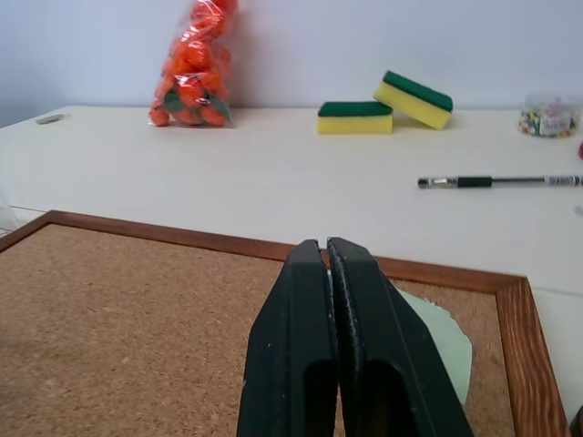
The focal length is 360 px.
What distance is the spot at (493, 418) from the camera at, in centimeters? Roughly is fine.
about 14 centimeters
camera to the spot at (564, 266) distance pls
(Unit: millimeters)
about 227 millimeters
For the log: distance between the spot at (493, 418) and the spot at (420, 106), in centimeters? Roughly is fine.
about 40 centimeters
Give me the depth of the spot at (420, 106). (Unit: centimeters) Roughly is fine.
about 46 centimeters
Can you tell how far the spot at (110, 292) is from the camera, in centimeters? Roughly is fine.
about 23 centimeters
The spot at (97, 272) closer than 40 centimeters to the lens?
yep
